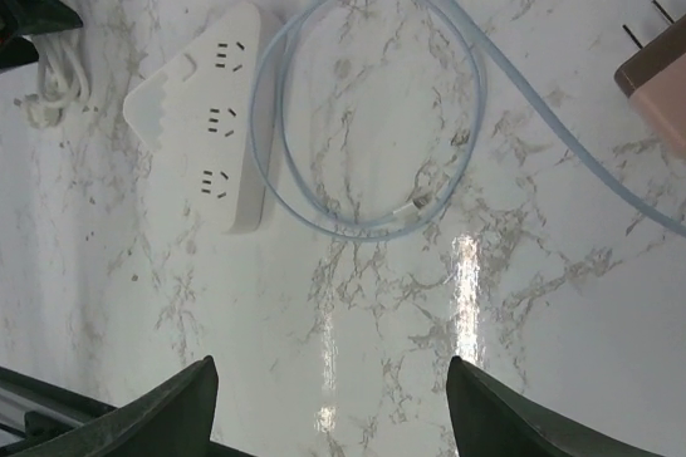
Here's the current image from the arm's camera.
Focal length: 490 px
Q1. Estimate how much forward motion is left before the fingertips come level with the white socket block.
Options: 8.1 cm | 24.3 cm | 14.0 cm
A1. 24.3 cm

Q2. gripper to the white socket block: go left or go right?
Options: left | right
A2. left

